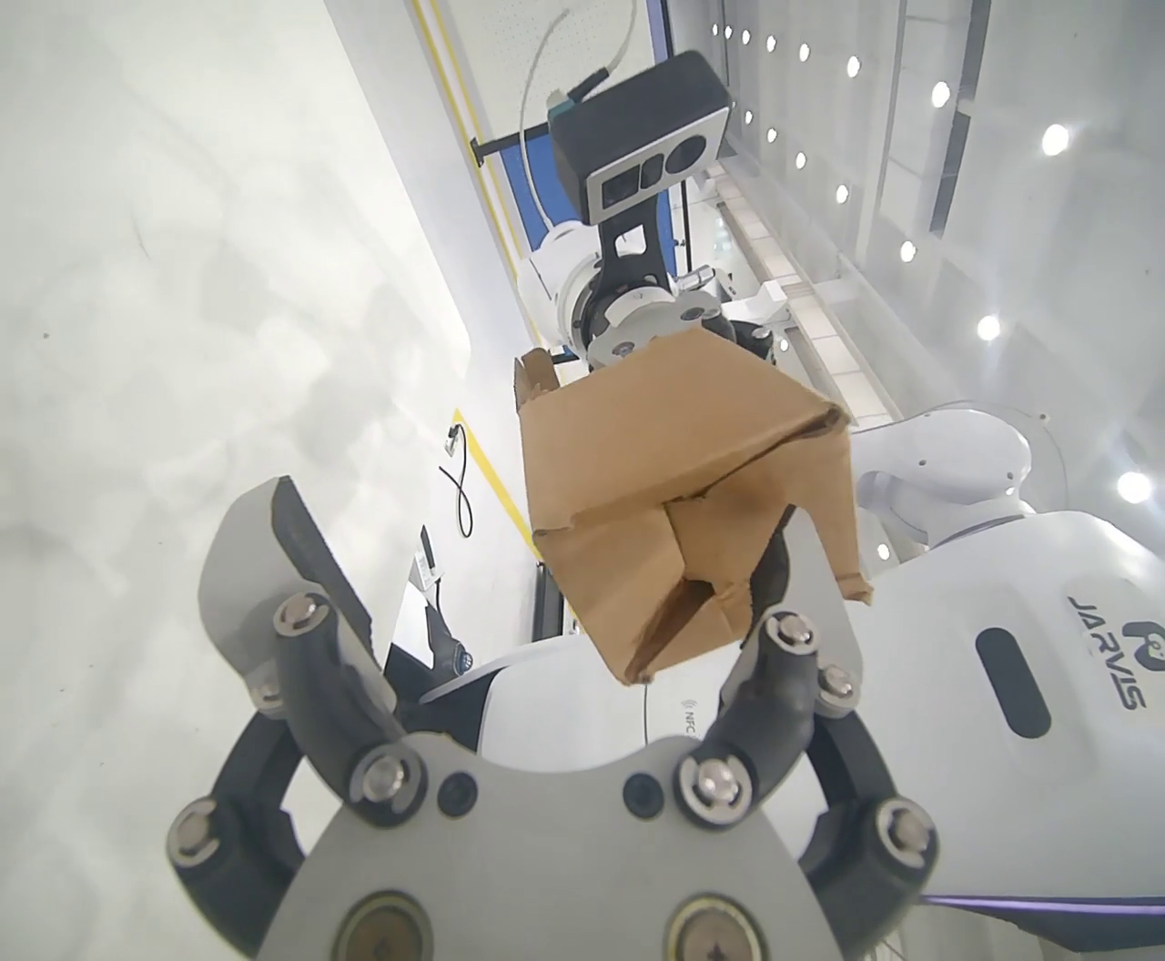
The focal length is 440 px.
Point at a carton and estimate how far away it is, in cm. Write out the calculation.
Position in the image: (676, 453)
Opposite edges: (539, 549), (850, 437)
Size in pixels = √((850 - 539)² + (549 - 437)²) = 331 px
Real size ≈ 8.2 cm
Depth = focal length × real size / size in pixels = 440 × 8.2 / 331 = 10.9 cm
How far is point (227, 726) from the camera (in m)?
0.221
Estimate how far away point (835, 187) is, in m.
4.759
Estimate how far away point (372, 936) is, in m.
0.044
